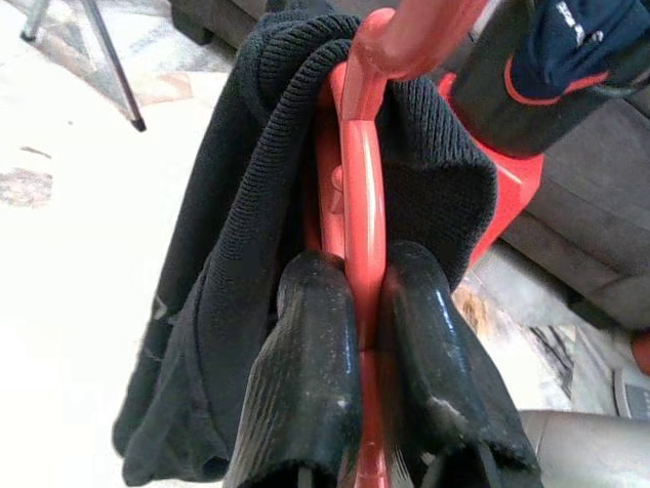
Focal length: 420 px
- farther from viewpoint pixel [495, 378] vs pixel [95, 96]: pixel [95, 96]
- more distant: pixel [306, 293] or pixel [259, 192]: pixel [259, 192]
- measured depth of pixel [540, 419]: 31.9 centimeters
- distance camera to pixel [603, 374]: 119.7 centimeters
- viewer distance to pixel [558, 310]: 128.2 centimeters
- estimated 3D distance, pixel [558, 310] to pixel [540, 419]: 111.7 centimeters
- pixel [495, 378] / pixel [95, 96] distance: 121.9 centimeters
